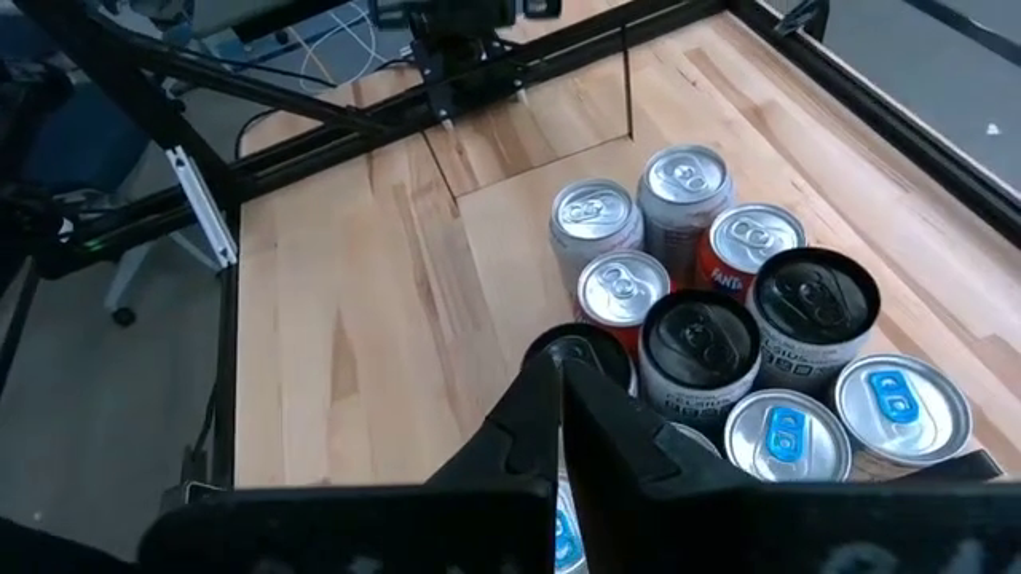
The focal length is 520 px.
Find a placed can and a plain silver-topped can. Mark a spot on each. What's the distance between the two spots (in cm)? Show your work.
Placed can: at (785, 436), depth ≈ 23.6 cm
Plain silver-topped can: at (597, 225), depth ≈ 34.3 cm
Gap across the image ≈ 13.0 cm
Depth gap = 34.3 - 23.6 = 10.7 cm
Distance = √(gap across the image² + depth gap²) = √(13.0² + 10.7²) = 16.8 cm
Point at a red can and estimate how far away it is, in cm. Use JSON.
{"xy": [756, 230], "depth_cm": 31.1}
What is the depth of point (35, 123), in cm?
73.9
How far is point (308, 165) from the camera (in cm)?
71.4
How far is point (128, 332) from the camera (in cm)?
184.9
